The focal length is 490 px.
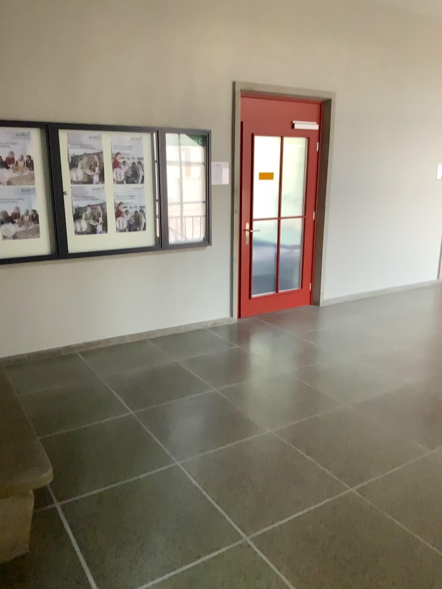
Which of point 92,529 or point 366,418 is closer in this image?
point 92,529

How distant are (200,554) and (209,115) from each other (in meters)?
3.90

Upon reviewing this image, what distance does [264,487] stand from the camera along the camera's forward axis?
8.36ft

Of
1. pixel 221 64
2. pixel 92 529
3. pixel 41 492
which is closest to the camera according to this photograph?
pixel 92 529

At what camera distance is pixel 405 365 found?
4125 mm

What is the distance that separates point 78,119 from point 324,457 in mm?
3264

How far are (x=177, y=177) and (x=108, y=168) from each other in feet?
2.25

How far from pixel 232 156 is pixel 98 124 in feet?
4.63

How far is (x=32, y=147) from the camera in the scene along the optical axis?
395 cm

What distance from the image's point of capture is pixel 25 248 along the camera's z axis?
4.08m

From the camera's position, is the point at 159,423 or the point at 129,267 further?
the point at 129,267

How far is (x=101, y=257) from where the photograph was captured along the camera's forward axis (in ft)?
14.7

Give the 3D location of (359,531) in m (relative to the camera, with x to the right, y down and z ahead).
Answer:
(0.64, 1.12, 2.25)

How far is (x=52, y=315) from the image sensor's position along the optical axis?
4340 mm

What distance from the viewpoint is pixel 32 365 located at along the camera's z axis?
13.4 feet

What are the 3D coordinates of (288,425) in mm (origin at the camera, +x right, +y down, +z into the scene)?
(438, 890, 3158)

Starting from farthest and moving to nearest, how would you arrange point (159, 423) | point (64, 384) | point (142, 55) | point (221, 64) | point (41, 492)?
point (221, 64) → point (142, 55) → point (64, 384) → point (159, 423) → point (41, 492)

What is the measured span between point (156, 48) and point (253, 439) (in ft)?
11.2

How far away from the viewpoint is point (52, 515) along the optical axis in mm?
2340

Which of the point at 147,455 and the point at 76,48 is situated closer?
the point at 147,455

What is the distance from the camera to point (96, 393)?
3.60 meters

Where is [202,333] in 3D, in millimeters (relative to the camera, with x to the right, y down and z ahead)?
(-176, 461, 4934)

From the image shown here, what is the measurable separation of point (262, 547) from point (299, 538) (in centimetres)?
18
